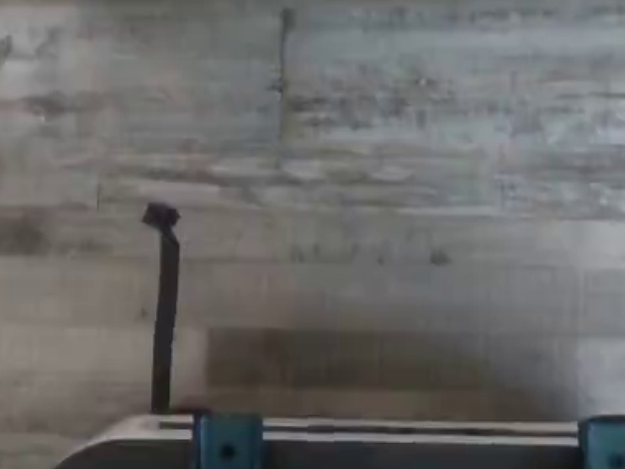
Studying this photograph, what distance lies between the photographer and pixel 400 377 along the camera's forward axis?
0.953m

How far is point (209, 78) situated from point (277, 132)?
86 mm

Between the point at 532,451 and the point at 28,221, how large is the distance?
1.847 ft

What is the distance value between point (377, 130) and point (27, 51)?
35.7 centimetres

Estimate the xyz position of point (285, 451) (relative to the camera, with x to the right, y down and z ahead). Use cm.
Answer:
(-1.7, 13.8, 63.4)

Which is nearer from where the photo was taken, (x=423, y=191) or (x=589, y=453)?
(x=589, y=453)

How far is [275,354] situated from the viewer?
959 millimetres

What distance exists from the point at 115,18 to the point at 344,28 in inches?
8.95

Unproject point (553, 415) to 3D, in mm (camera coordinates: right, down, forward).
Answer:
(227, 170, 946)

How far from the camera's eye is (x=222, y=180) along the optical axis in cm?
96.7

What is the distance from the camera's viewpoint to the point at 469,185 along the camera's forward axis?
3.138ft

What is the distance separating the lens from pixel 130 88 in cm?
97.5

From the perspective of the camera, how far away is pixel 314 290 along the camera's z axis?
959mm

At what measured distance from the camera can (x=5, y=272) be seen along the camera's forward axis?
3.197 ft

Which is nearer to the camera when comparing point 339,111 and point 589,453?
point 589,453

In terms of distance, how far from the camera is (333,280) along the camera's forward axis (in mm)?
959

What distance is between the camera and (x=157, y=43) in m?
0.975

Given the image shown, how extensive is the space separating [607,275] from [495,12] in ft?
0.899

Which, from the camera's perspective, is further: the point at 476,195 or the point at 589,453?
the point at 476,195

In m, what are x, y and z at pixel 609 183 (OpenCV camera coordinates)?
(0.283, -0.049, 0.952)

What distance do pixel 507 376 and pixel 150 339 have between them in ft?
1.130
